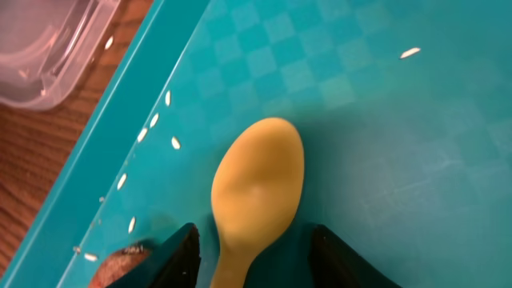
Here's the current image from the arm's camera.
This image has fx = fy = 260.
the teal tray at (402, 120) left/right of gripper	Right
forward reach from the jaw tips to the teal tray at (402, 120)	2.3 cm
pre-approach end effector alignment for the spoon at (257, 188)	Right: 0.1 cm / up: 2.0 cm
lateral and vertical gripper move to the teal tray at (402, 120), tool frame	Right: 5.8 cm / up: 3.8 cm
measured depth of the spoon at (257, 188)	8.9 cm
